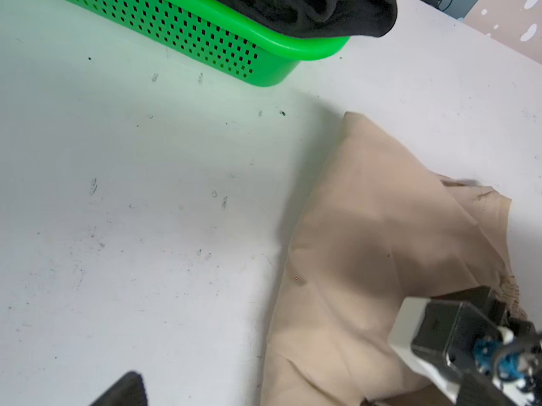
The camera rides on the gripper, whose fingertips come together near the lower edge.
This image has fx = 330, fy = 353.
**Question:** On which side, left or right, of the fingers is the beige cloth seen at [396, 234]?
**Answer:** Right.

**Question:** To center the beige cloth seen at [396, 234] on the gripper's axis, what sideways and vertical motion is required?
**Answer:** Right 0.090 metres, down 0.068 metres.

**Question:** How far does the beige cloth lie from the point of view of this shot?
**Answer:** 0.292 metres.

